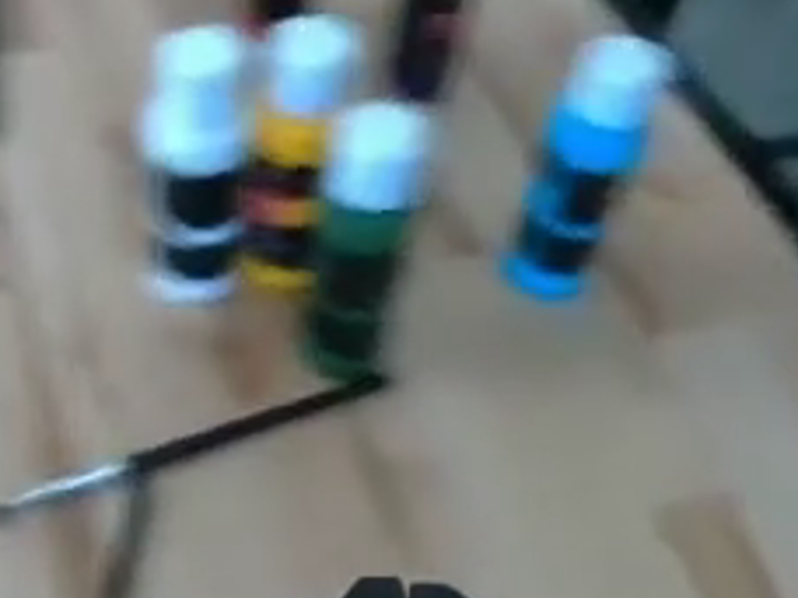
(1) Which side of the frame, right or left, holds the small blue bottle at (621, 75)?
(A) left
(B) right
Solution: B
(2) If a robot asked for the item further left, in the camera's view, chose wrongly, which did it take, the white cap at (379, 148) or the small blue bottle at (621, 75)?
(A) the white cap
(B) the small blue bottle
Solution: B
